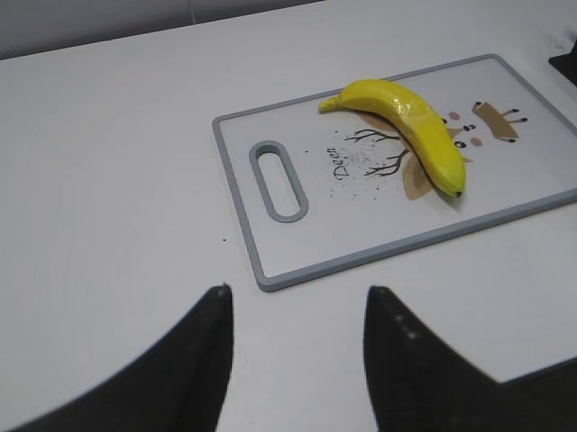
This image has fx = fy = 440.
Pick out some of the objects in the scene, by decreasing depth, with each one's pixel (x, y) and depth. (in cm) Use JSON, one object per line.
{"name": "yellow banana", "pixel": [426, 133], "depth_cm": 43.1}
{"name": "white cutting board", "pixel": [367, 204], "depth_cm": 41.6}
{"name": "black object", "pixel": [554, 388], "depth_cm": 32.3}

